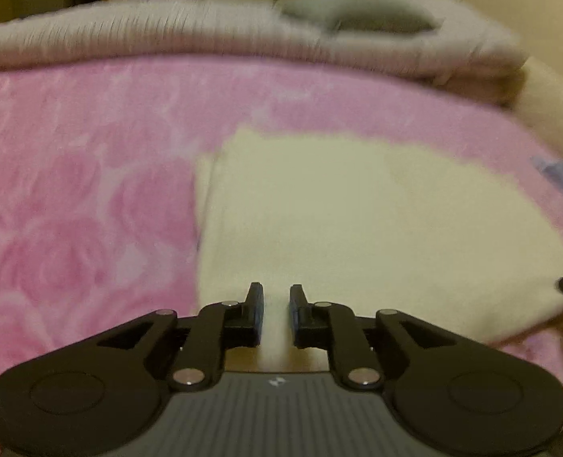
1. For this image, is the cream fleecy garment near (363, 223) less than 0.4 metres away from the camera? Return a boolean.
True
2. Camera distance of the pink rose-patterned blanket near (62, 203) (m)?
Around 0.239 metres
